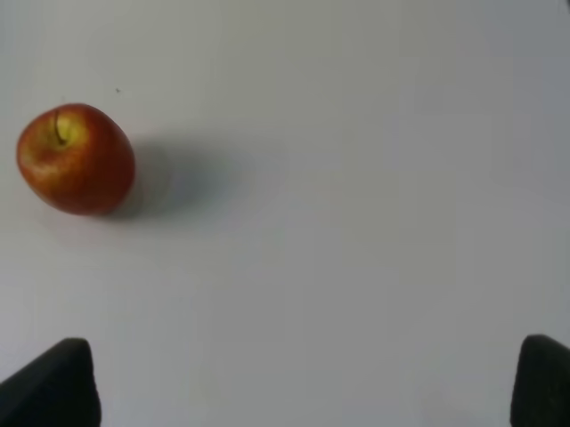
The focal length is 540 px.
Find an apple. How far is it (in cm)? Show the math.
Position in the image: (76, 159)
Edges: (40, 198), (115, 124)
Apparent span = √((115 − 40)² + (198 − 124)²) = 105 px
Actual span ≈ 7.5 cm
Depth = focal length × actual span ÷ apparent span = 540 × 7.5 ÷ 105 = 38.6 cm
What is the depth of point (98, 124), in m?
0.392
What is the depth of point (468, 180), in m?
0.447
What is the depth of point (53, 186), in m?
0.384
